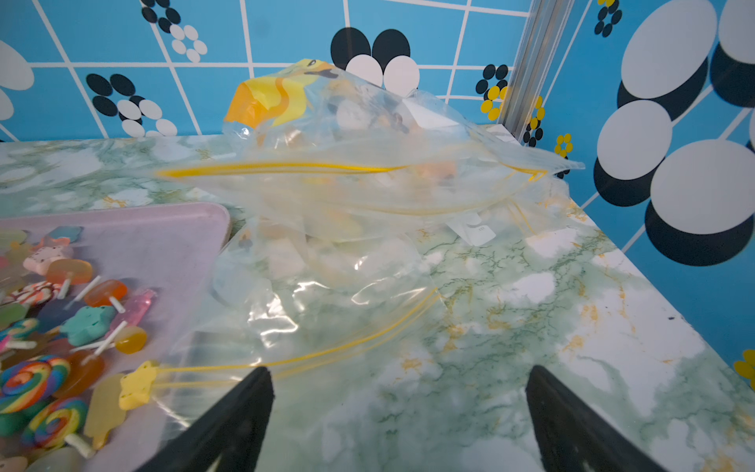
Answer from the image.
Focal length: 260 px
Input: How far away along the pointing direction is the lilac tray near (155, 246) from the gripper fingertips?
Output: 5.1 inches
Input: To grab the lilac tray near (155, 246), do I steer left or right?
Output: left
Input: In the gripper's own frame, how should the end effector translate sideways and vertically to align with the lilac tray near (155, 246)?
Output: 8.0 inches to the left, then 0.9 inches down
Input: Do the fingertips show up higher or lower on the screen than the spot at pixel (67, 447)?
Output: higher
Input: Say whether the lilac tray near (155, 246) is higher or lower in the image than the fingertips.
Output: higher
